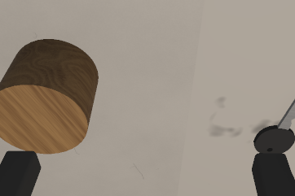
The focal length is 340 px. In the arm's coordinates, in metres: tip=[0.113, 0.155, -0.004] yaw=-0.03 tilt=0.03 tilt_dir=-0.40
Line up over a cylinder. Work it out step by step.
Cylinder: at (45, 98)
Where the gripper would land: (150, 17)
Gap right in the image ~ -0.048 m
Gap up in the image ~ -0.019 m
Image right, in the arm's axes = (cos(yaw), sin(yaw)) = (cos(-0.03), sin(-0.03)) = (1.000, -0.030)
Image up, in the arm's axes = (-sin(yaw), cos(yaw)) = (0.030, 1.000)
Move = gap right * image right + gap up * image up = -0.048 * (1.000, -0.030) + (-0.019) * (0.030, 1.000) = (-0.049, -0.018) m
Goal = tip + move = (0.113, 0.155) + (-0.049, -0.018) = (0.064, 0.137) m
Distance to move = sqrt((-0.049)**2 + (-0.018)**2) = 0.052 m
Lined up before moving (within 0.02 m)? 0.052 >= 0.02, so no
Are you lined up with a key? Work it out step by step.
Key: at (280, 132)
Where the gripper would land: (150, 17)
Gap right in the image ~ 0.084 m
Gap up in the image ~ -0.085 m
Image right, in the arm's axes = (cos(yaw), sin(yaw)) = (cos(-0.03), sin(-0.03)) = (1.000, -0.030)
Image up, in the arm's axes = (-sin(yaw), cos(yaw)) = (0.030, 1.000)
Move = gap right * image right + gap up * image up = 0.084 * (1.000, -0.030) + (-0.085) * (0.030, 1.000) = (0.081, -0.088) m
Goal = tip + move = (0.113, 0.155) + (0.081, -0.088) = (0.194, 0.067) m
Distance to move = sqrt(0.081**2 + (-0.088)**2) = 0.120 m
Lined up (within 0.02 m)? 0.120 >= 0.02, so no
